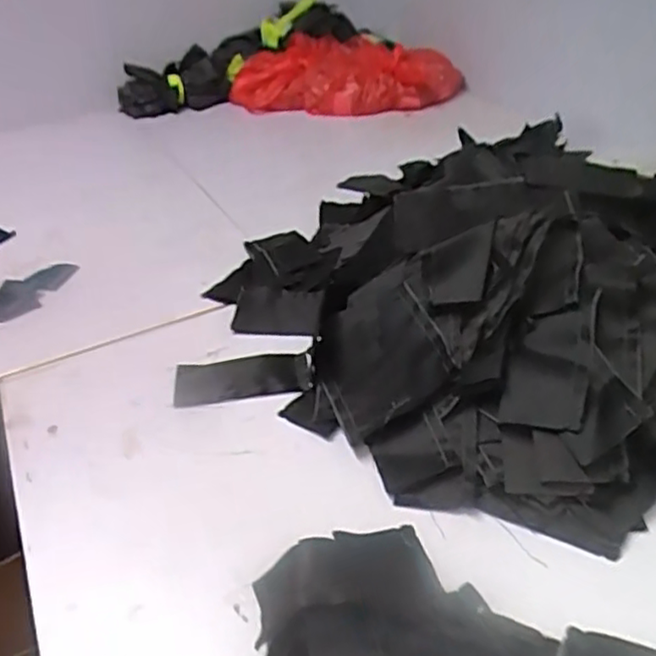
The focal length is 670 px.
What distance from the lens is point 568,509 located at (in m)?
0.429

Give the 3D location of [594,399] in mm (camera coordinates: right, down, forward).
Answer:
(177, 47, 445)

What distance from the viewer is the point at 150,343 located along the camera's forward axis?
25.33 inches

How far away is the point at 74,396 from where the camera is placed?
59.8 cm

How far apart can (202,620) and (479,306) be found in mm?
283

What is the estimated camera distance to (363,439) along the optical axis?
491 mm

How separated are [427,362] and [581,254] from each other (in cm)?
13.9

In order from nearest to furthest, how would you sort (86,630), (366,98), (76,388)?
(86,630) → (76,388) → (366,98)

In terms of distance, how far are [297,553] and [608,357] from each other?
246 mm

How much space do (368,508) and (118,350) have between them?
12.54 inches

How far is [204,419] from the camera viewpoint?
551 millimetres

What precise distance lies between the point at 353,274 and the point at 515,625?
347 millimetres

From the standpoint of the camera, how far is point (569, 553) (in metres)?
0.410

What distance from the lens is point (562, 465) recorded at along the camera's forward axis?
1.414ft

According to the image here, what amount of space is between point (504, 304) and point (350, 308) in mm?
153

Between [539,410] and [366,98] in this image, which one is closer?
[539,410]

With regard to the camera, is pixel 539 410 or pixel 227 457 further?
pixel 227 457

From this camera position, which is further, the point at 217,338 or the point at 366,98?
the point at 366,98

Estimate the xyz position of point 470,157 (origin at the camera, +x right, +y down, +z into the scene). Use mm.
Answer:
(144, -172, 676)

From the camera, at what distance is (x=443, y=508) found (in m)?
0.449

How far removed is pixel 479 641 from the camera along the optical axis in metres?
0.361

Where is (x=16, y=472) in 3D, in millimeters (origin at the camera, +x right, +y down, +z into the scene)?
(-240, 112, 517)

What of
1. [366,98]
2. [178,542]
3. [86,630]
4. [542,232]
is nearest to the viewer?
[86,630]
